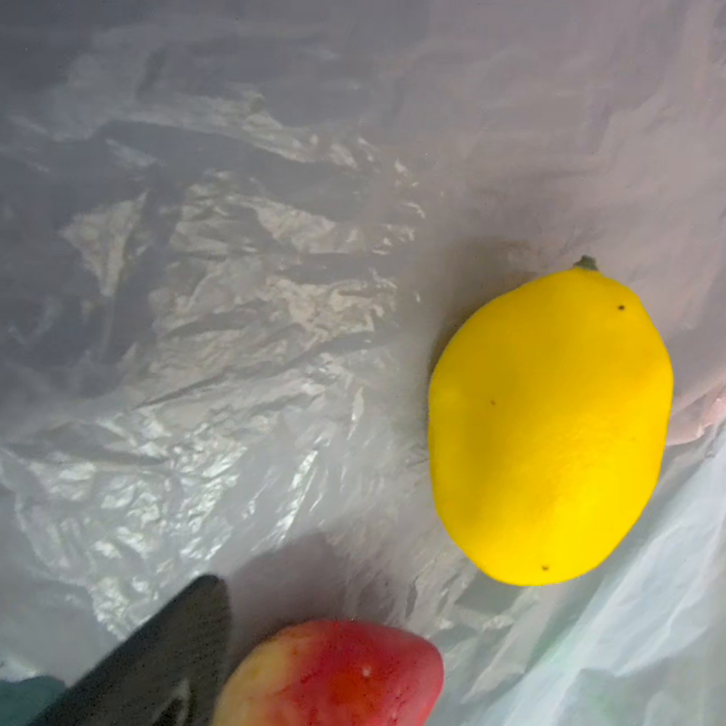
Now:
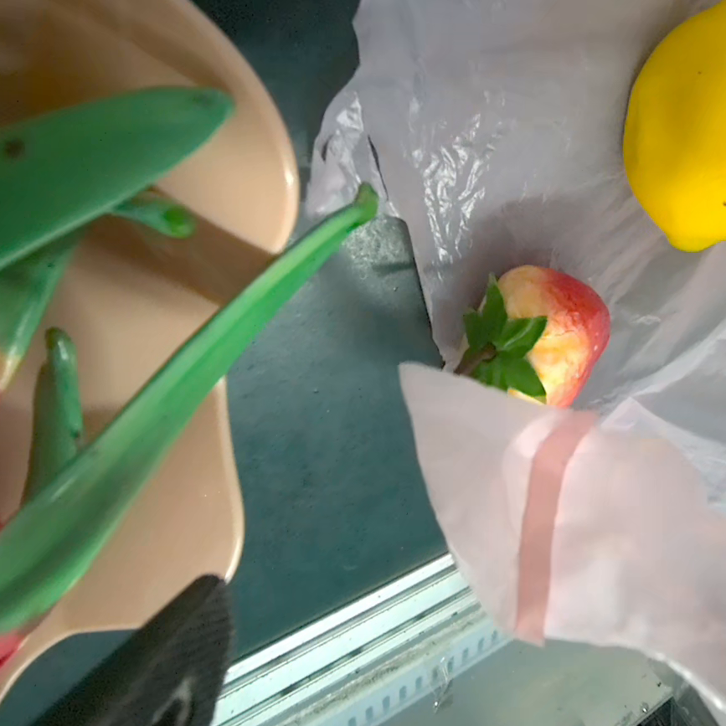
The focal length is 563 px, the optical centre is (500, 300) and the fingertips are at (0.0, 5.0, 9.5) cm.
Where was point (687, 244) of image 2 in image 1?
[512, 581]
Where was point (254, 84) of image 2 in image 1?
out of view
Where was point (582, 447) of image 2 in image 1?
out of view
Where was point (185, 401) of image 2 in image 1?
out of view
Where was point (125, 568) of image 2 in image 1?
out of view
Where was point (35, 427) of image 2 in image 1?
out of view
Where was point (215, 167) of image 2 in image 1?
out of view
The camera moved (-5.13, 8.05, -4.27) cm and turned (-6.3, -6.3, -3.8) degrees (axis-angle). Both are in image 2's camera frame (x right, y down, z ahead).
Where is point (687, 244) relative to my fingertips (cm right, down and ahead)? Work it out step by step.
Same point in image 1: (512, 581)
Lens distortion: small
Without the rotation = (512, 581) rotated by (6.3, 6.3, 3.8) degrees = (556, 511)
Shift in y = 511 - 244 = 267 px
Pixels from centre = 511 - 300 = 211 px
Depth = (focal length * move down - pixels from centre * move ahead) / shift = (563 * 8.05 - 211 * (-4.27)) / 267 = (4532.15 - (-900.97)) / 267 = 5433.12 / 267 = 20.3 cm
Right of the camera = (x - centre x) * depth / focal length = (687 - 500) * 20.3 / 563 = 6.7 cm
Down from the camera = (y - centre y) * depth / focal length = (244 - 300) * 20.3 / 563 = -2.0 cm
Offset = (right, down, depth) - fingertips = (6.7, -2.0, 20.3) - (0.0, 5.0, 9.5) = (6.7, -7.0, 10.8) cm
Is that point where the fingertips would close? no
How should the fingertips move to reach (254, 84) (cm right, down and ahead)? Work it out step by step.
Same point in image 1: out of view, so can't triangulate
Depth by eye: about 8.6 cm
Right of the camera: about -3.8 cm
Down from the camera: about -3.1 cm
Offset = (right, down, depth) - fingertips = (-3.8, -3.1, 8.6) - (0.0, 5.0, 9.5) = (-3.8, -8.1, -0.9) cm
Is that point where the fingertips would close? no
